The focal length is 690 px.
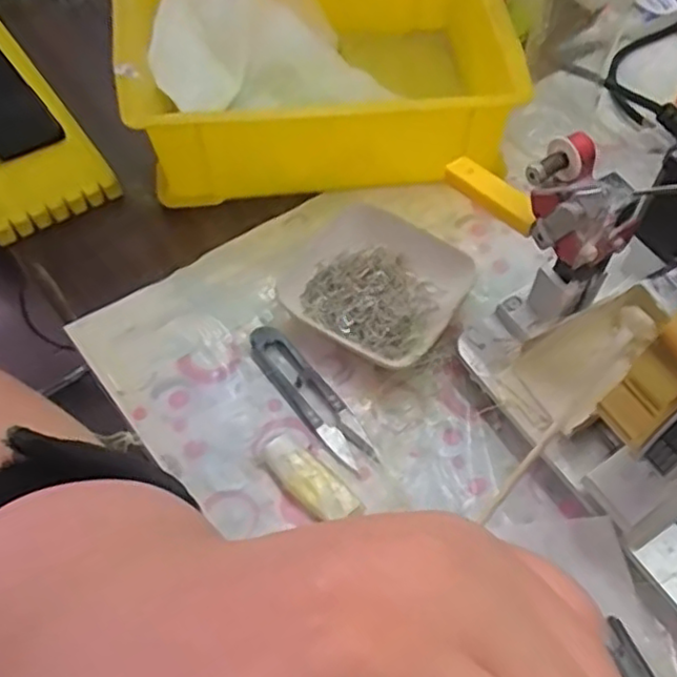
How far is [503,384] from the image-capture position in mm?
378

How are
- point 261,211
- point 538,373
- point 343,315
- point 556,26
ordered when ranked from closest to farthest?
point 538,373
point 343,315
point 261,211
point 556,26

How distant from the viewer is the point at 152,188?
483 millimetres

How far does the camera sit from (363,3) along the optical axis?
1.795ft

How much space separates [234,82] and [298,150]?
0.333ft

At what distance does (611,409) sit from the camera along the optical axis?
25.2cm

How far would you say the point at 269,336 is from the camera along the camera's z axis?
0.42 metres

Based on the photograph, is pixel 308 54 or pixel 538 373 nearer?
pixel 538 373

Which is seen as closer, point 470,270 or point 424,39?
point 470,270

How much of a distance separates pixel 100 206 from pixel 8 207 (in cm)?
5.1

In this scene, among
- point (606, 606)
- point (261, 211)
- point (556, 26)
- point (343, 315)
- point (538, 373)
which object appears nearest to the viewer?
point (606, 606)

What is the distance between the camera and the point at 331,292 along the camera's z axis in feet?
1.39

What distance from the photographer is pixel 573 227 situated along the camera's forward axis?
0.972 feet

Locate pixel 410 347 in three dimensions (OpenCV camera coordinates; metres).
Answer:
(0.043, 0.006, 0.406)

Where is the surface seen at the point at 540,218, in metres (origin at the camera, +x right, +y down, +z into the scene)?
(0.096, -0.056, 0.321)

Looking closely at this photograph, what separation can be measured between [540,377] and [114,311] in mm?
251

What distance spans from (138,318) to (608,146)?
34.2cm

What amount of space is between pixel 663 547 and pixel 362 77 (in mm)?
388

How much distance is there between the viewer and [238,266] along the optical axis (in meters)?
0.45

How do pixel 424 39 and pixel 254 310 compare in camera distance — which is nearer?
pixel 254 310

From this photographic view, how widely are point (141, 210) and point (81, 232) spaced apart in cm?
3.9

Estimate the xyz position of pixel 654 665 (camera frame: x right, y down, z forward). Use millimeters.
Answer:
(155, 162, 312)

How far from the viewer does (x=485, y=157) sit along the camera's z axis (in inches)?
18.24
